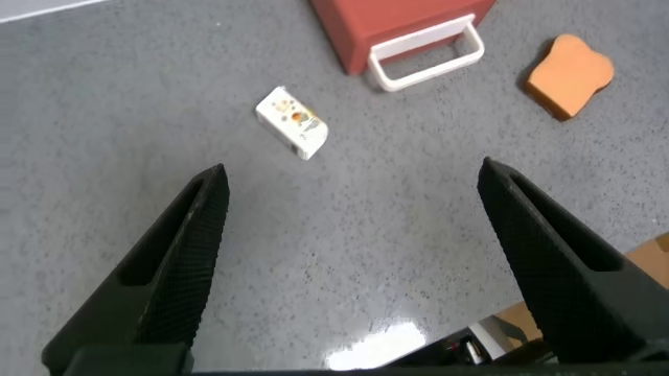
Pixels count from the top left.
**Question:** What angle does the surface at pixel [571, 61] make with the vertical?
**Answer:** 89 degrees

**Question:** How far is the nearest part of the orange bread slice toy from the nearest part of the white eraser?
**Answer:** 29 centimeters

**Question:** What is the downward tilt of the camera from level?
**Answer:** 74 degrees

